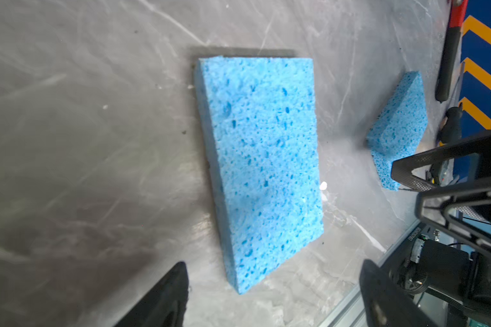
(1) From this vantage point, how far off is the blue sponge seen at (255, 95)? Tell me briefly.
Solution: 4.6 inches or so.
